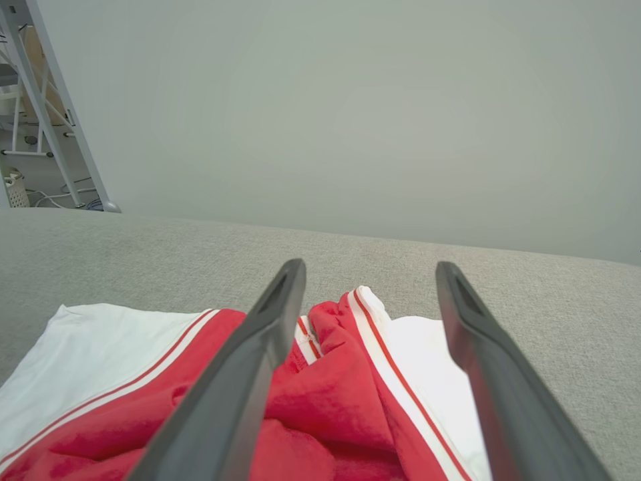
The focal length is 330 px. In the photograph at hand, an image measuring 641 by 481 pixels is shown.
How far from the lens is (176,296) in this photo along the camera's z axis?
319 millimetres

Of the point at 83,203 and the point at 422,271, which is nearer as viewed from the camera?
the point at 422,271

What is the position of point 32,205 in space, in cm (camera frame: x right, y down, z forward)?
(-122.3, -15.0, 148.7)

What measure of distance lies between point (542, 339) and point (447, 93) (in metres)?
0.40

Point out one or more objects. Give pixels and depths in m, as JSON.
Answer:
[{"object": "garment", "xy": [338, 394], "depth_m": 0.167}]

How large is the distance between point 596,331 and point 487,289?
0.321ft

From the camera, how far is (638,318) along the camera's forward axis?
0.27 metres

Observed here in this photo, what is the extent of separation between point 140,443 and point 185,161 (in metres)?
0.63

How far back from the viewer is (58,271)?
364 millimetres

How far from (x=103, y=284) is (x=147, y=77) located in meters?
0.47

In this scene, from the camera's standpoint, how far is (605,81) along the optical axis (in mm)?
416

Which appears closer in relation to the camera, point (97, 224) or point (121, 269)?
point (121, 269)

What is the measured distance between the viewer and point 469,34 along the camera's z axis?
0.44 m

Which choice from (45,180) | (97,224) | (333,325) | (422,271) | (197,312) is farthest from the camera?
(45,180)

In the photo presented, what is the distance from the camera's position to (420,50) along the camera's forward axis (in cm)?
47.3

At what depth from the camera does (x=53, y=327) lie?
0.943 ft

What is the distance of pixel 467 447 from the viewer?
0.18m

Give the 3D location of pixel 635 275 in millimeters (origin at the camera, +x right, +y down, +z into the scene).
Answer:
(374, 42, 341)
